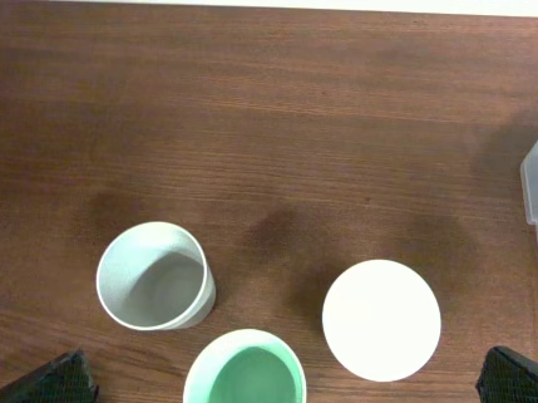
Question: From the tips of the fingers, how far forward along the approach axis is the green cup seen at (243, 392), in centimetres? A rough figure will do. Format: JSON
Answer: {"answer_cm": 17}

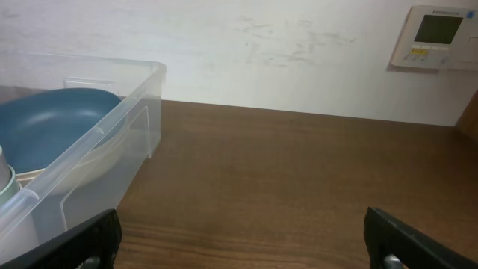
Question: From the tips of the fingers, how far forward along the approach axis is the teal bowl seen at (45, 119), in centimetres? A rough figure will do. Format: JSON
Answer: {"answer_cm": 30}

